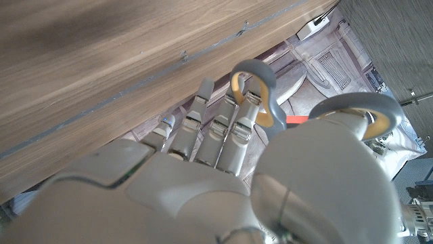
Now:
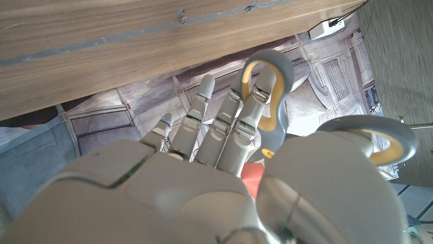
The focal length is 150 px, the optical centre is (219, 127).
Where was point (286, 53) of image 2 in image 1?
[280, 59]
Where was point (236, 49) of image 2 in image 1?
[233, 67]
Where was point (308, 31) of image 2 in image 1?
[296, 34]
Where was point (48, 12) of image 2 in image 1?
[78, 86]
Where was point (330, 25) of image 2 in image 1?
[315, 24]
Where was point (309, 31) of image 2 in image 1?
[297, 34]
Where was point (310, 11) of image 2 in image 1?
[294, 18]
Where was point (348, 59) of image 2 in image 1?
[341, 49]
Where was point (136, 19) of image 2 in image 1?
[147, 69]
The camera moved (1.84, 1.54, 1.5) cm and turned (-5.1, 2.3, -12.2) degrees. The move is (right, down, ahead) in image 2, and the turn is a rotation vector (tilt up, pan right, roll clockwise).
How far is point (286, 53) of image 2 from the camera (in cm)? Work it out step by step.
In image 1: (280, 59)
Lens distortion: small, but non-square pixels can throw off triangulation
Depth by eye ≈ 68.8 cm
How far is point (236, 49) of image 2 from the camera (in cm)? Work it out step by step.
In image 1: (233, 67)
Lens distortion: small, but non-square pixels can throw off triangulation
Depth by eye ≈ 58.7 cm
